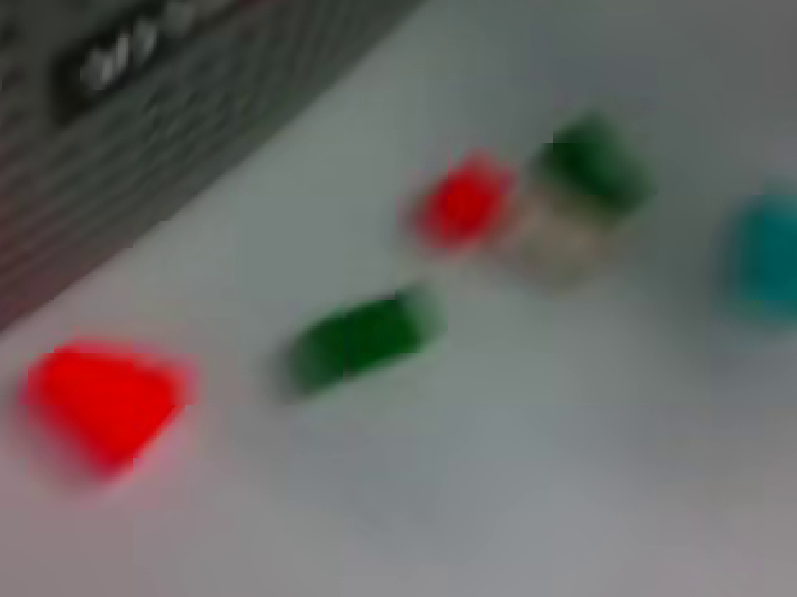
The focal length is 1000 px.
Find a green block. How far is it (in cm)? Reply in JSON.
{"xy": [351, 343], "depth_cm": 25.2}
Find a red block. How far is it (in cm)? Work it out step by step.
Pixel: (107, 397)
Endpoints: (63, 347), (156, 435)
Size in the image = √((156 − 63)² + (435 − 347)²) = 128 px
Real size ≈ 3.0 cm
Depth = focal length × real size / size in the image = 1000 × 3.0 / 128 = 23.4 cm
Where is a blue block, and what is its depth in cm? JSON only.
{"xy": [792, 236], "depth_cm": 29.9}
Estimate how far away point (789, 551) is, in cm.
27.6
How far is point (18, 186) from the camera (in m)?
0.179
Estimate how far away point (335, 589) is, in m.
0.241
